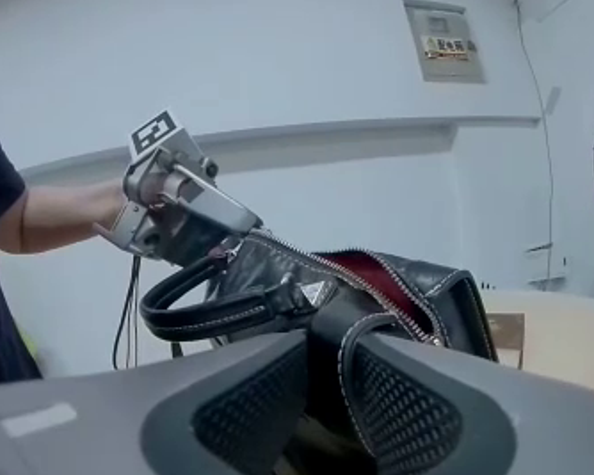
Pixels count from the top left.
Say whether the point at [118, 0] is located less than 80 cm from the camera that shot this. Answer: nope
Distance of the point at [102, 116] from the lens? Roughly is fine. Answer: 109 cm
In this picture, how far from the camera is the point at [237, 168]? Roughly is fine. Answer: 126 cm
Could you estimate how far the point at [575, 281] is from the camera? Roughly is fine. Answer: 108 cm
